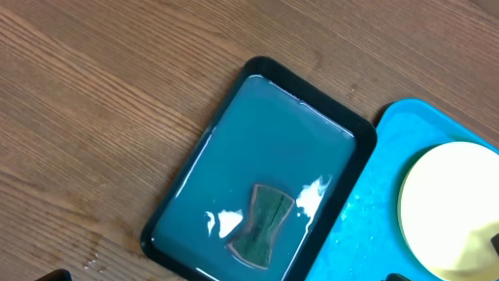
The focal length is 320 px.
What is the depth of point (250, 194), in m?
0.395
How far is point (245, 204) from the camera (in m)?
0.393
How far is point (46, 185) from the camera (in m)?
0.369
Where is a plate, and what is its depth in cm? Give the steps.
Position in the image: (462, 194)
Edges: (428, 268), (498, 155)
Size in pixels = sqrt((498 - 428)**2 + (268 - 155)**2) = 133 px
Real size ~ 18.5 cm
Distance = focal length * real size / size in pixels = 320 * 18.5 / 133 = 44.5 cm
